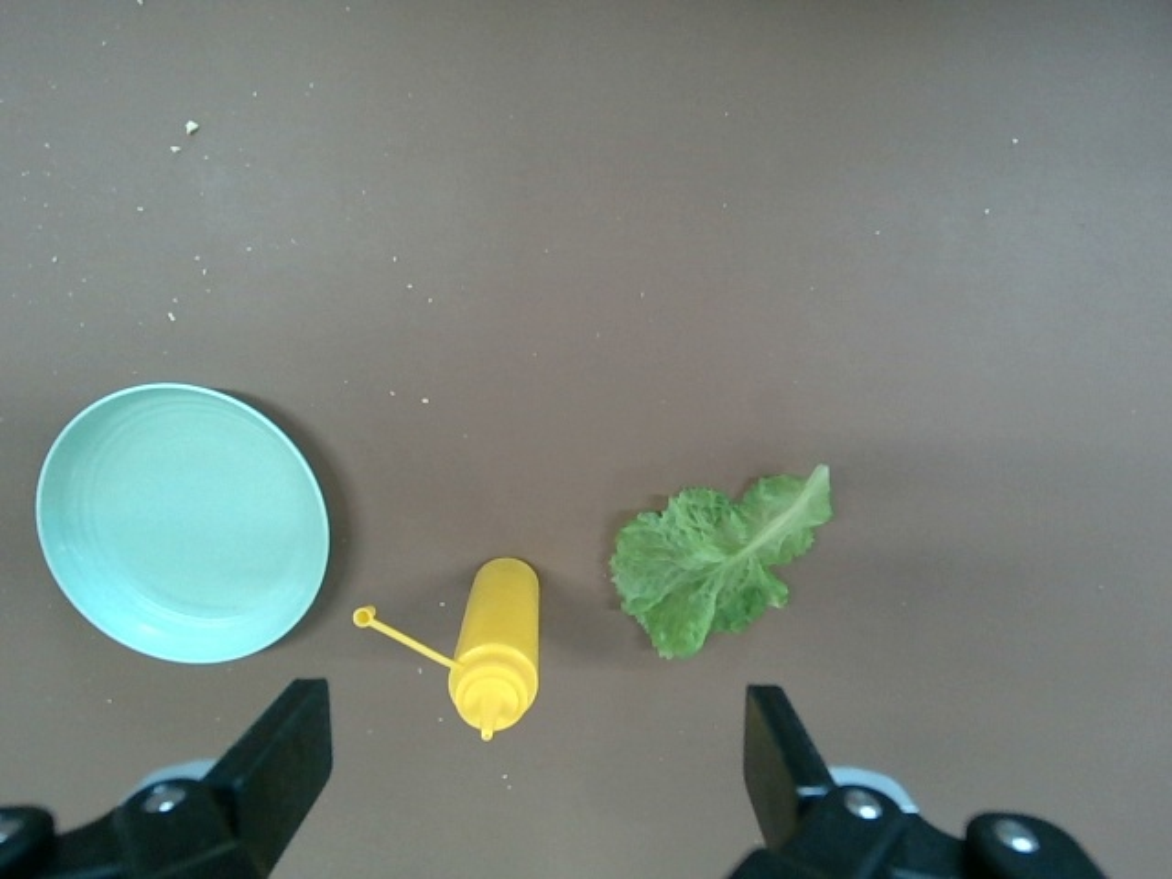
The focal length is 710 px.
[request] For my lab report, what is the width of the mint green plate?
[reply] approx. 198 millimetres
[request] what's the real distance the yellow squeeze bottle at (495, 667) to the mint green plate at (185, 522)
[reply] approx. 280 millimetres
[request] What's the depth of the mint green plate in this frame?
[reply] approx. 500 millimetres
[request] Which is nearer in depth, the yellow squeeze bottle at (495, 667) or the green lettuce leaf?
[reply] the yellow squeeze bottle
